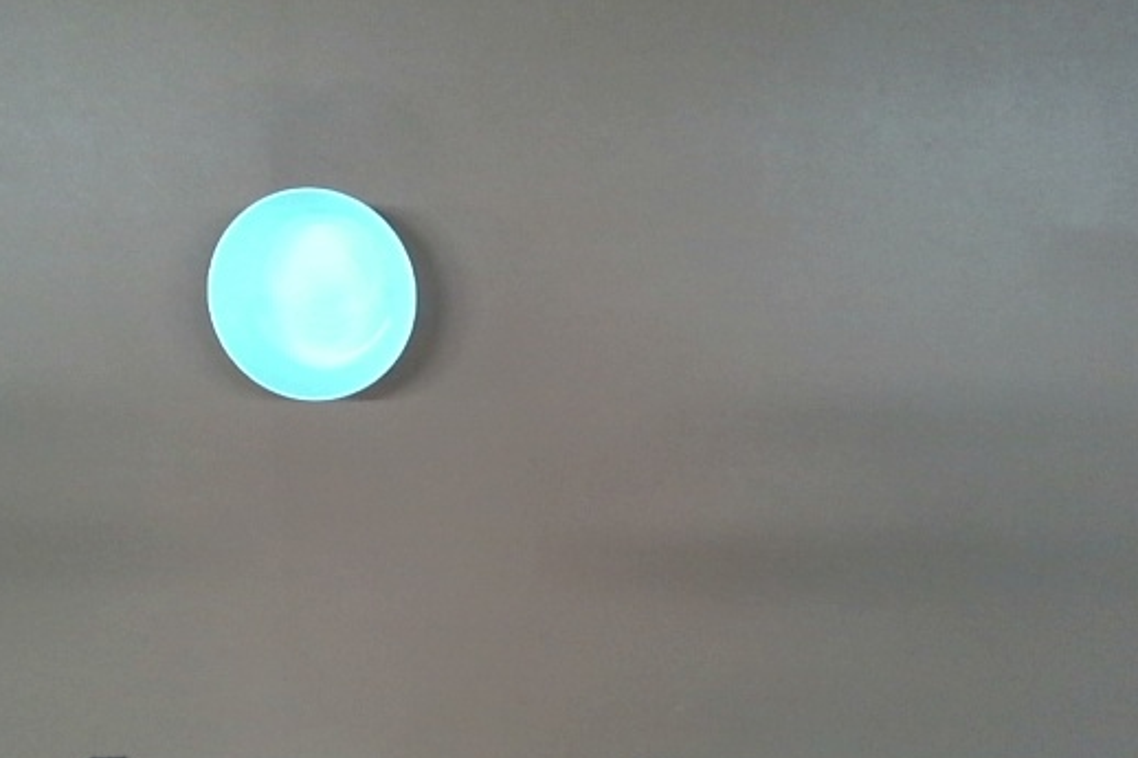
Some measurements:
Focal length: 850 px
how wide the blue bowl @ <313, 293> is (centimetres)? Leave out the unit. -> 12.1
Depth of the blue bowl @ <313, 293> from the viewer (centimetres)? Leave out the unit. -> 52.6
